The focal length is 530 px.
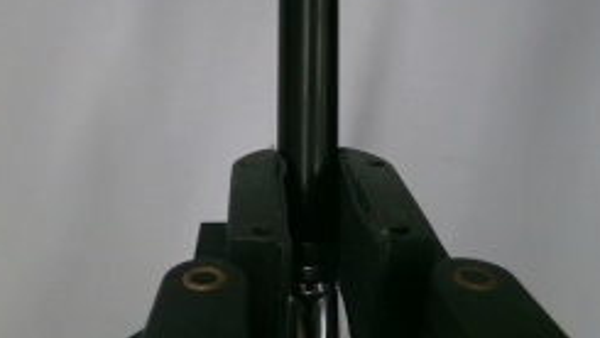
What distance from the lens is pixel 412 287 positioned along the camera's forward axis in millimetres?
74

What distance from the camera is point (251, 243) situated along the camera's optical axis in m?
0.07

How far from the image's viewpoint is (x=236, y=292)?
0.07 m

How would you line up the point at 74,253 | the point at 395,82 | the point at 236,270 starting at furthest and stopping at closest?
the point at 395,82 > the point at 74,253 > the point at 236,270

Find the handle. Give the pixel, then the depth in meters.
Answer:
[304,55], 0.086 meters

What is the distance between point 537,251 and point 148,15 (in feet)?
0.56

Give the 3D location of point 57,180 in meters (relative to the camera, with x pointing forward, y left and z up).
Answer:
(0.190, 0.090, -0.004)

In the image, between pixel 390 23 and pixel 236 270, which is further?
pixel 390 23

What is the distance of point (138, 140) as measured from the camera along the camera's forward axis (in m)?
0.20

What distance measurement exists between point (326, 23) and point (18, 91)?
15.9cm

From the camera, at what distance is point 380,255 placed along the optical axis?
0.239 feet

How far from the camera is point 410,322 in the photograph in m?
0.07

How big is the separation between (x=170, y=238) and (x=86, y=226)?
0.102 feet

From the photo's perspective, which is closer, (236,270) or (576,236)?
(236,270)

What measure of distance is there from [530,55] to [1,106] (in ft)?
0.67

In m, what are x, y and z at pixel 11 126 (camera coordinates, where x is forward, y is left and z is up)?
(0.194, 0.111, 0.016)

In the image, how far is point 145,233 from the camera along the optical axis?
187 mm

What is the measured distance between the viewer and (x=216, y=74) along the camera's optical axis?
0.666ft
